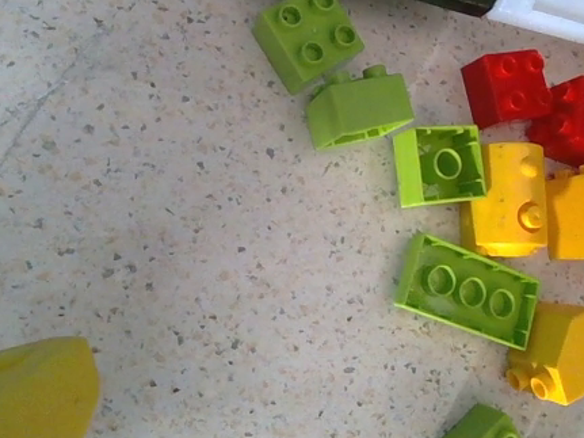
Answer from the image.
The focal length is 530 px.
If your eyes travel down the frame, which of the yellow-orange lego @ (565, 364) or the green brick @ (306, 34) is the final one they meet?
The yellow-orange lego
If I tell someone standing where the camera is to look right of the yellow-orange lego @ (565, 364) to find the green brick @ (306, 34), is that correct advice?
No
With a dark bar growing down from the image's top, would the yellow-orange lego @ (565, 364) stay uncovered longer than the green brick @ (306, 34)?
Yes
Which direction, left or right in the image, do you nudge the long green lego @ (351, 111) to move it nearer the yellow-orange lego @ (565, 364)?
Right
